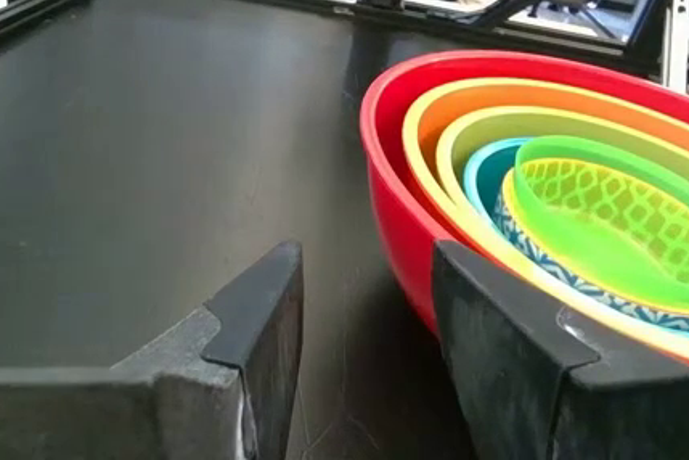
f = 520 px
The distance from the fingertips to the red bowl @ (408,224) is 82 millimeters.
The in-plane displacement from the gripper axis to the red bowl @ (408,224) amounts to 22 millimeters to the right and 25 millimeters down.
